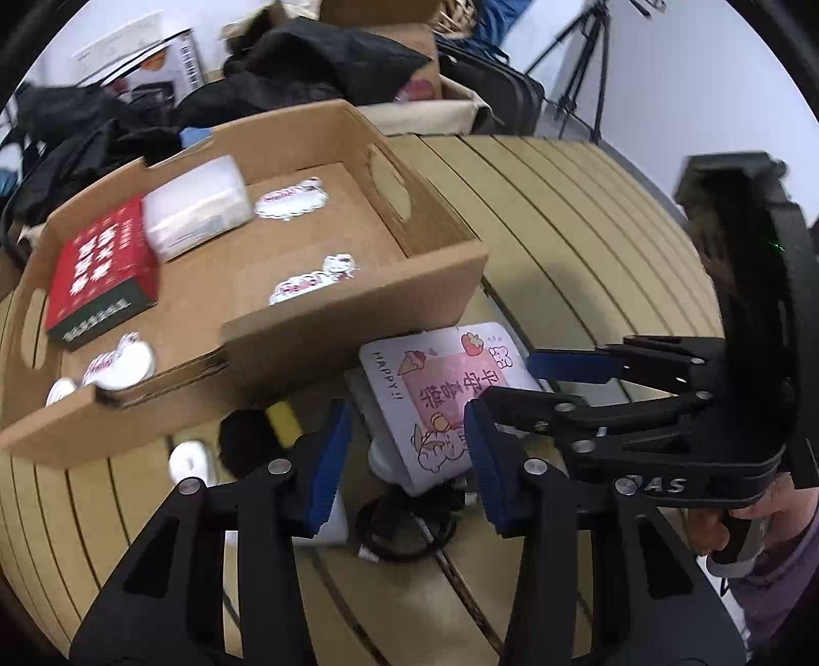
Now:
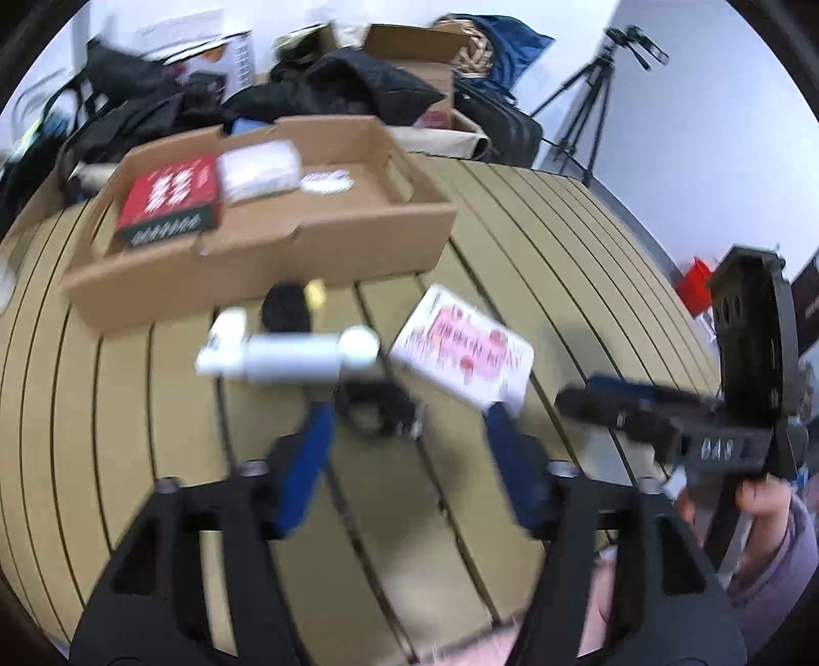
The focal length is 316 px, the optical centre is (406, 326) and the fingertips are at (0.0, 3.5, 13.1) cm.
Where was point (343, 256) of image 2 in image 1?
[320, 345]
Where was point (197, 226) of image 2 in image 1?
[128, 308]
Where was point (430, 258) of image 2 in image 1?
[451, 312]
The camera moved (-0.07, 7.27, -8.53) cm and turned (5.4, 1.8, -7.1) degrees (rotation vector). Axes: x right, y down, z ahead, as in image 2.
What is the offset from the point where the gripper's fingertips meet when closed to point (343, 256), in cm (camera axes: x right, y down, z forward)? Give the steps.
Same point in image 1: (320, 345)
Lens distortion: small
With the camera's turn undone = (320, 345) rotated by (-5.4, -1.8, 7.1) degrees = (305, 364)
Parallax in y = 364 - 256 = 108 px
Pixels from centre = 364 - 326 = 38 px
Depth = (focal length · move down - pixels from centre · move ahead) / parallax = (316 · 7.27 - 38 · (-8.53)) / 108 = (2297.32 - (-324.14)) / 108 = 2621.46 / 108 = 24.3 cm
Right of the camera ≈ -5.0 cm
Down from the camera ≈ -5.5 cm
From the fingertips = (right, down, depth) - fingertips = (-5.0, -5.5, 24.3) - (0.0, 3.5, 13.1) = (-5.0, -9.0, 11.2) cm
Between the fingers? no
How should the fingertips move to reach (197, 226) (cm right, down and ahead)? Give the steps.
Same point in image 1: (128, 308)
Lens distortion: too large to triangulate
Depth by eye ≈ 24.0 cm
Right of the camera ≈ -19.8 cm
Down from the camera ≈ -9.5 cm
From the fingertips = (right, down, depth) - fingertips = (-19.8, -9.5, 24.0) - (0.0, 3.5, 13.1) = (-19.8, -13.0, 10.9) cm
Between the fingers? no
